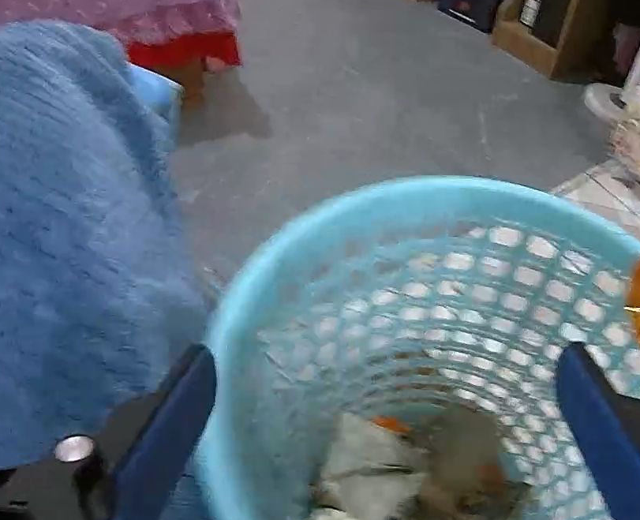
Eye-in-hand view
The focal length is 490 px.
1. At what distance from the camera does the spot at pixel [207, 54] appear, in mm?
About 1028mm from the camera.
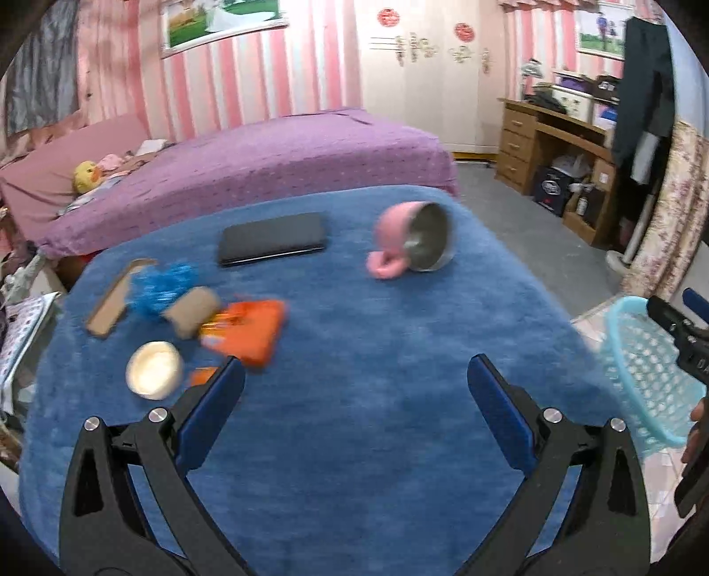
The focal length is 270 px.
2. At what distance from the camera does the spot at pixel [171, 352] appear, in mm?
About 217mm from the camera.
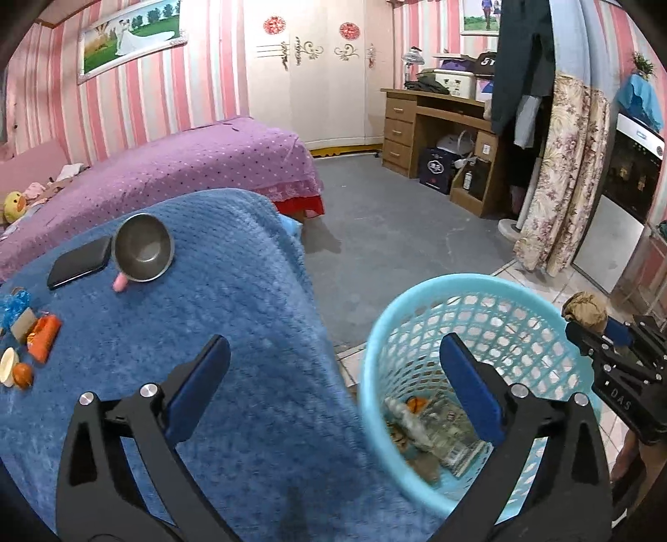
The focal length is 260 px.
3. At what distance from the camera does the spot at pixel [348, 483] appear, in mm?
About 115mm from the camera.
